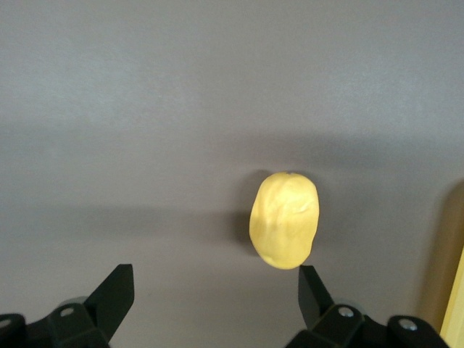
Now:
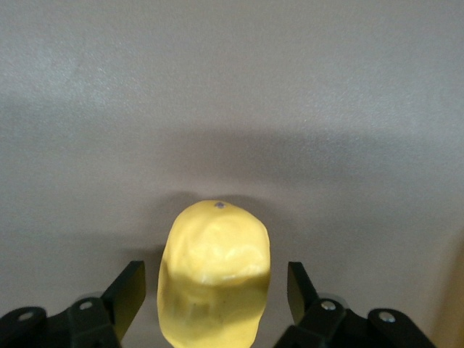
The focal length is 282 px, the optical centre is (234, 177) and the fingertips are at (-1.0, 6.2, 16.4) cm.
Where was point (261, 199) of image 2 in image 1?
[313, 173]
